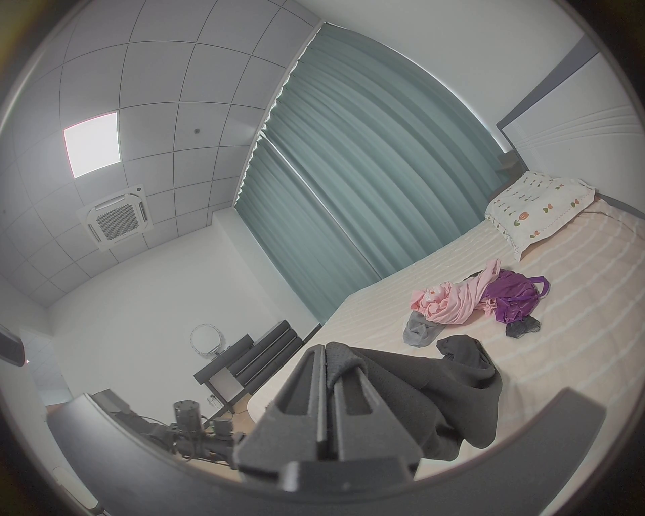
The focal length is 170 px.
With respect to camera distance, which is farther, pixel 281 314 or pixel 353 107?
pixel 281 314

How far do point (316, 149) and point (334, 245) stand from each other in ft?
3.758

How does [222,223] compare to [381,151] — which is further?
[222,223]

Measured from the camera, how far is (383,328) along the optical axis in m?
0.823

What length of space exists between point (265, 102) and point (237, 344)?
10.934 ft

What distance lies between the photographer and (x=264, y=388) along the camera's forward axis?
3.345 ft

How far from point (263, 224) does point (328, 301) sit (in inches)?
66.41

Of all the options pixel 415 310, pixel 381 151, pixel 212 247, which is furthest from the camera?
pixel 212 247

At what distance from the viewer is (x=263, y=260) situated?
3067mm

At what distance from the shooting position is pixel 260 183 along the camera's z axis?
2.500 metres

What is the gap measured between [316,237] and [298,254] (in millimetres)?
506

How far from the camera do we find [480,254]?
2.227 feet

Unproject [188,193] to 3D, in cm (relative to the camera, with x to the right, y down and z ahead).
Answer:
(-199.9, -97.0, 211.4)

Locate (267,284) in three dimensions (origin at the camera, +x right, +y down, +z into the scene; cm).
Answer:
(-93.3, 45.2, 290.5)

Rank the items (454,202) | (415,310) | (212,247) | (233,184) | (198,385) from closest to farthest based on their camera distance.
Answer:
1. (415,310)
2. (454,202)
3. (198,385)
4. (233,184)
5. (212,247)

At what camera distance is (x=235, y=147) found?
2.055 m

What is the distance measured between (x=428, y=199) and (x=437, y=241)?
1.331ft

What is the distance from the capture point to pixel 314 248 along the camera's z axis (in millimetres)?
2391

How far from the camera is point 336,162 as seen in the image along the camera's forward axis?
1696 mm

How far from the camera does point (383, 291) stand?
51.60 inches

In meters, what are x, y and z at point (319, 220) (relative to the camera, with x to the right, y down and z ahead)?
(-0.030, -0.474, 2.149)

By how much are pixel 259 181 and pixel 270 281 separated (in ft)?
5.512

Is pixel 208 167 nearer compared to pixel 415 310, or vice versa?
pixel 415 310
